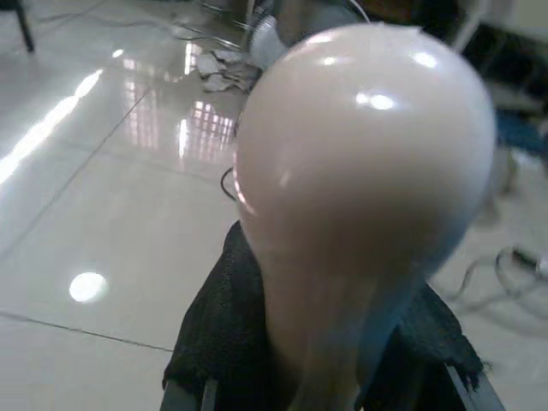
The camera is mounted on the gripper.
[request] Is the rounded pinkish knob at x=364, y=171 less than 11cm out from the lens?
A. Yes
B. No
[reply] A. Yes
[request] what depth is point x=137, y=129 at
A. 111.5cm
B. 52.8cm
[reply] A. 111.5cm
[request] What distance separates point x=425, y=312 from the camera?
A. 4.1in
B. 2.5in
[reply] B. 2.5in
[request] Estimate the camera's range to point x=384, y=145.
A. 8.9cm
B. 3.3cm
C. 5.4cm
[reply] C. 5.4cm
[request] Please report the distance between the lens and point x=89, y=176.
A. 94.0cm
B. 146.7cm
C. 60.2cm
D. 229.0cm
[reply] A. 94.0cm
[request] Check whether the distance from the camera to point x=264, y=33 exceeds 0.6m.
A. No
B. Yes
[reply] B. Yes
